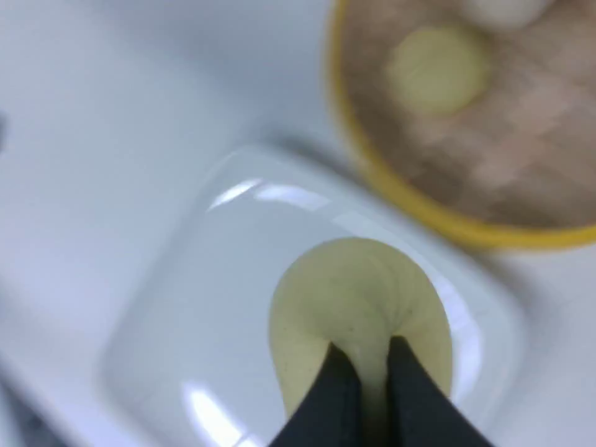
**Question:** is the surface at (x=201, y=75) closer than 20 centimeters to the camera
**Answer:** No.

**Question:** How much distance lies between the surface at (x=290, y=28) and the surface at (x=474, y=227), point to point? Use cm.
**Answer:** Approx. 21.8 centimeters.

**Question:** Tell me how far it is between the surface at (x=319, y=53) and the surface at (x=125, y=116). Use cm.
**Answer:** Approx. 16.6 centimeters.

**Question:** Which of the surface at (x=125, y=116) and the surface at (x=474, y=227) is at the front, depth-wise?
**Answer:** The surface at (x=474, y=227).

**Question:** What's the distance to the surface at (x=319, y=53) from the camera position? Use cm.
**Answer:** Approx. 41.1 centimeters.

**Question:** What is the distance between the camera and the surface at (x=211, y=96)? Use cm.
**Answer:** Approx. 43.8 centimeters.

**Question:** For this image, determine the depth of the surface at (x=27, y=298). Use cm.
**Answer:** Approx. 47.7 centimeters.

